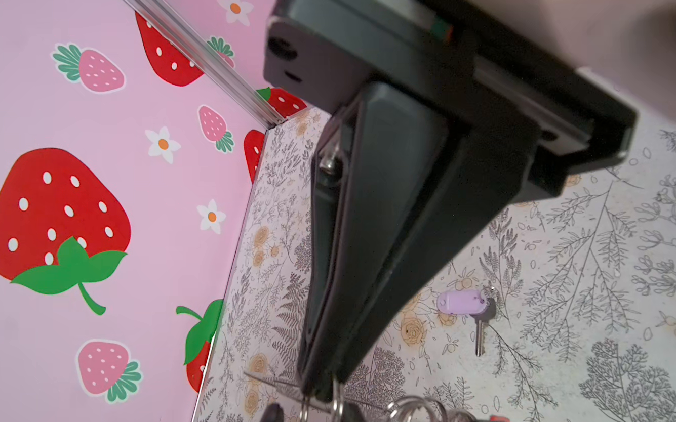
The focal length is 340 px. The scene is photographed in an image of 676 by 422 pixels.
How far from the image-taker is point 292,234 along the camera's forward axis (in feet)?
1.835

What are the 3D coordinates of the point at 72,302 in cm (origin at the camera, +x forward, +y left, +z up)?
(43.6, 36.6, -11.7)

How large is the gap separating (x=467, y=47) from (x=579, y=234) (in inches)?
12.17

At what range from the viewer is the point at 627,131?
0.098 meters

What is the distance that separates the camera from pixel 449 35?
8.6cm

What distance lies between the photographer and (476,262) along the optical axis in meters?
0.366

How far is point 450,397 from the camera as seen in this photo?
0.321 meters

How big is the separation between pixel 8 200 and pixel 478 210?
553mm

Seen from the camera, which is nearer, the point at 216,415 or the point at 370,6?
the point at 370,6

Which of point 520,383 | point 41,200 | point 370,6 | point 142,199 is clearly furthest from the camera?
point 142,199

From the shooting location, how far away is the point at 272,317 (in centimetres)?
50.3

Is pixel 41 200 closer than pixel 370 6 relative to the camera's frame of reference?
No

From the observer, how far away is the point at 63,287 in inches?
16.99

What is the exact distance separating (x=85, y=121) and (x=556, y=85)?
603 mm

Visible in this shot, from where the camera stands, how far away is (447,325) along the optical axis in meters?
0.353

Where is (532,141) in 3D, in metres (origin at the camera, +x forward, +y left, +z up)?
(0.089, -0.048, 0.016)

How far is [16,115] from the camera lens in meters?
0.428

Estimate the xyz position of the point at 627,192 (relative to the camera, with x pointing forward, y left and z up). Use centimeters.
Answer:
(31.9, -25.2, 1.4)

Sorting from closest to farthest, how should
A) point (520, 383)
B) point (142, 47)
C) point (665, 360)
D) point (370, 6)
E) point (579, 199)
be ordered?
1. point (370, 6)
2. point (665, 360)
3. point (520, 383)
4. point (579, 199)
5. point (142, 47)

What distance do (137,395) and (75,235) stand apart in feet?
0.782

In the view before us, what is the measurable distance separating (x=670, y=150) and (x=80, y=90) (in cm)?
71.1

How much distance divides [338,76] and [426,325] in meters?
0.327
